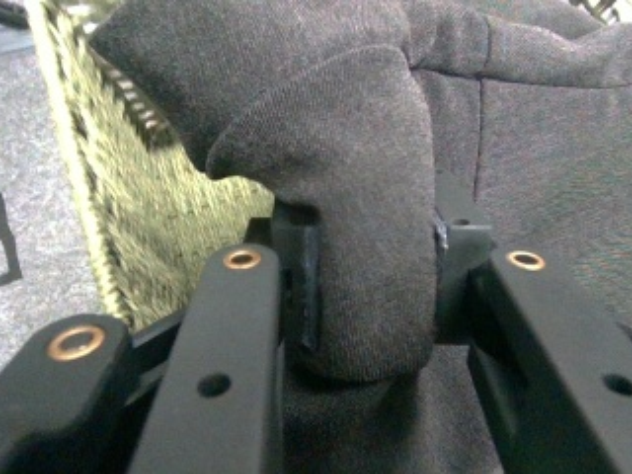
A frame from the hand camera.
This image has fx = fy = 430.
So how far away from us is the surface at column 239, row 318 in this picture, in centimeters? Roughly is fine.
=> 6 centimetres
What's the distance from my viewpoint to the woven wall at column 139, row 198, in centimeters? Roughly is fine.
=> 21 centimetres
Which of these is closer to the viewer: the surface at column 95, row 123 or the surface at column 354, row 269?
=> the surface at column 354, row 269
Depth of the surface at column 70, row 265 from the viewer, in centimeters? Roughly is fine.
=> 92 centimetres
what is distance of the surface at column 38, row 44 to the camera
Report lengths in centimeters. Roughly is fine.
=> 16 centimetres
